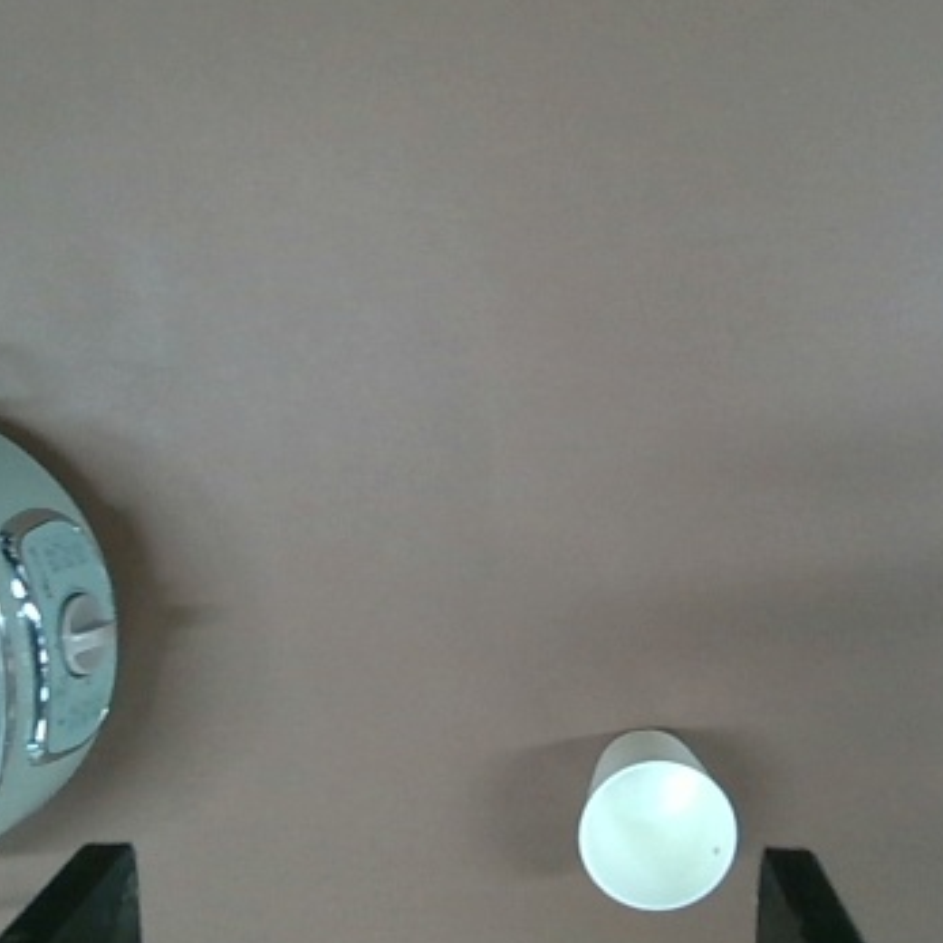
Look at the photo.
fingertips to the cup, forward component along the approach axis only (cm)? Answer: 35.1 cm
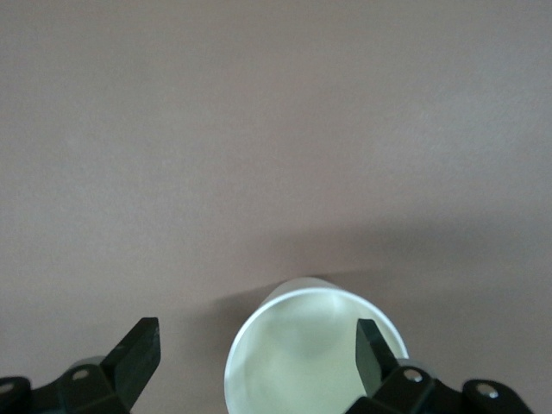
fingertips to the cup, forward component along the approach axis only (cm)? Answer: 3.9 cm
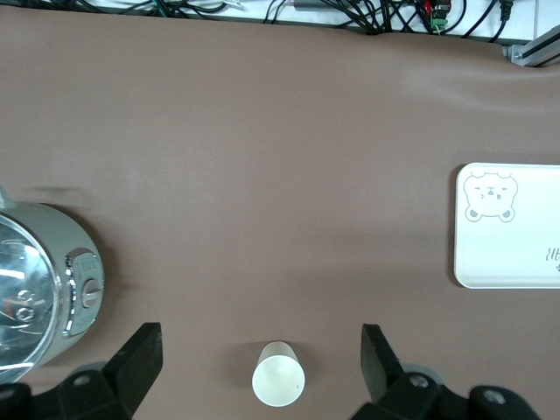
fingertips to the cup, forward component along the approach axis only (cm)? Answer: 32.2 cm
